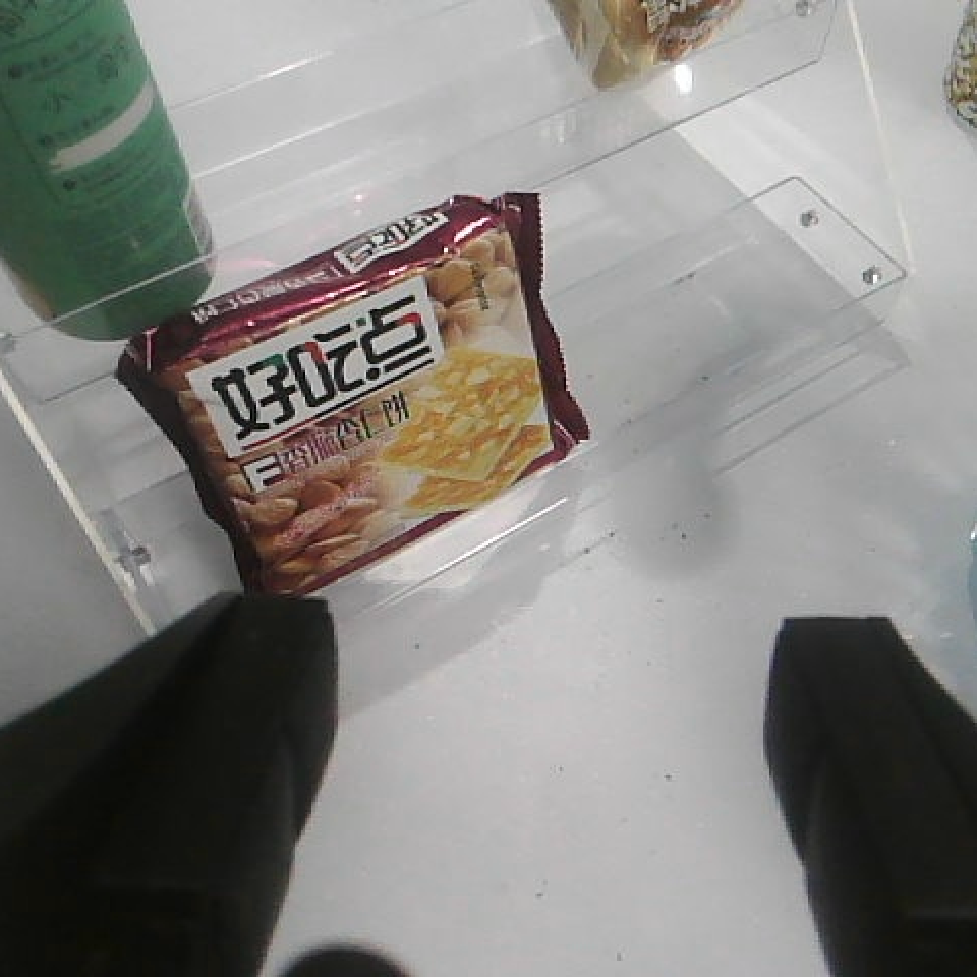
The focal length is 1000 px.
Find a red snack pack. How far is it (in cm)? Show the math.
Position in the image: (359, 395)
Endpoints: (194, 477), (544, 307)
Size in pixels = sqrt((544 - 194)^2 + (477 - 307)^2) = 389 px
Actual size: about 13.6 cm
Distance from the camera = focal length * actual size / size in pixels = 1000 * 13.6 / 389 = 35.0 cm
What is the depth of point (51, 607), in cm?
39.6
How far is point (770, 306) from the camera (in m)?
0.489
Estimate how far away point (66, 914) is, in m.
0.070
